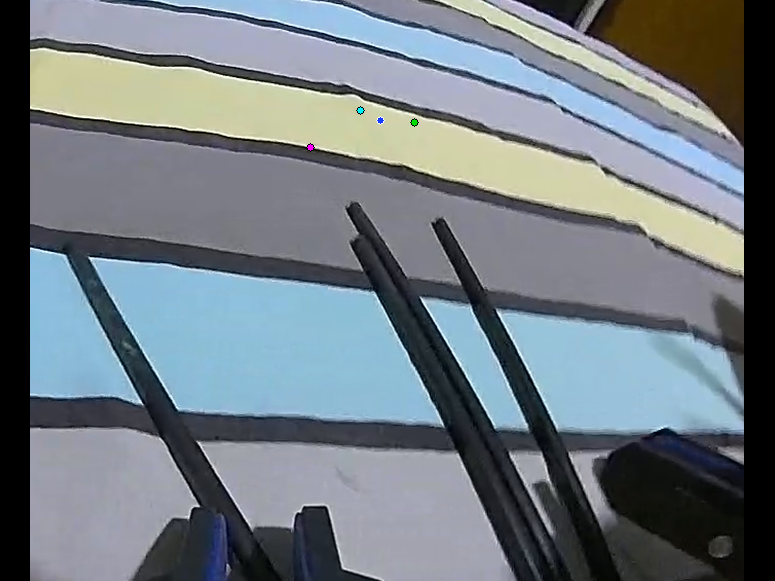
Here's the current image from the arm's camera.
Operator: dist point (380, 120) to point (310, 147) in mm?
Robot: It's about 45 mm.
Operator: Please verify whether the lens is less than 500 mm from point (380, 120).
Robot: yep
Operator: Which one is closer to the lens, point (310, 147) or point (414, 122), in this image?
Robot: It's point (310, 147).
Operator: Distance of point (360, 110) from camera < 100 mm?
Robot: nope
